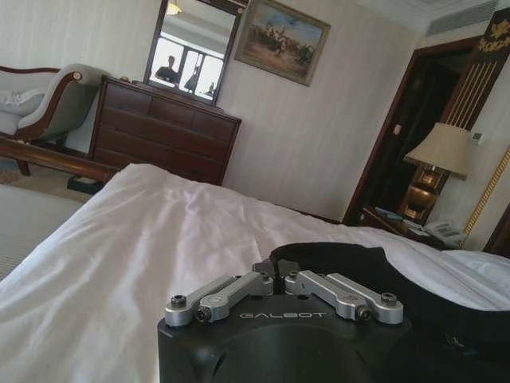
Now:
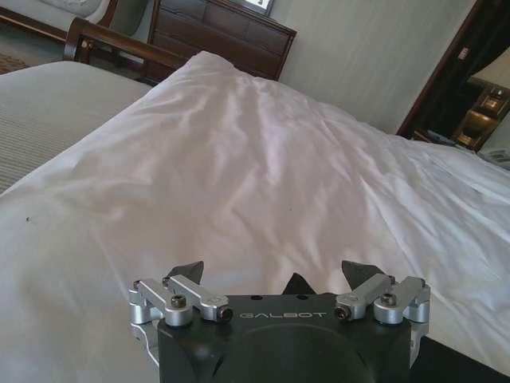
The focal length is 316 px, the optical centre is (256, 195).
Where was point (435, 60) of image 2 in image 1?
[373, 136]
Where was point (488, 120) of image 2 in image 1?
[428, 194]
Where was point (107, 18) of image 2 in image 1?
[47, 118]
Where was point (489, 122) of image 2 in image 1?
[429, 196]
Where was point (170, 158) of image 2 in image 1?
out of view
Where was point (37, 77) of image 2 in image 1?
out of view
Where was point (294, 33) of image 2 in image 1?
[239, 120]
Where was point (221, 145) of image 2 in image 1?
[91, 354]
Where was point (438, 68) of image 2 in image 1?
[377, 143]
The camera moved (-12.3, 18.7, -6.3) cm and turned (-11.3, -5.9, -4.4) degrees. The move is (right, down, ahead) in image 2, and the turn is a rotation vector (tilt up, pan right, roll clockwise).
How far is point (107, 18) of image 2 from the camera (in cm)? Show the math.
Match in image 1: (47, 118)
Lens distortion: small
Corrected for the turn = (47, 118) rotated by (11.3, 5.9, 4.4) degrees = (87, 40)
Parallax in y = 40 − 18 = 22 px
Pixels from centre = 40 − 195 = -155 px
Depth = (focal length × move down − pixels from centre × move ahead) ÷ parallax = (316 × 18.7 − (-155) × (-6.3)) ÷ 22 = (5909.2 − 976.5) ÷ 22 = 4932.7 ÷ 22 = 224.2 cm
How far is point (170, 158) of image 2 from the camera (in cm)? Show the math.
Match in image 1: out of view, so can't triangulate
Depth by eye ≈ 39.2 cm
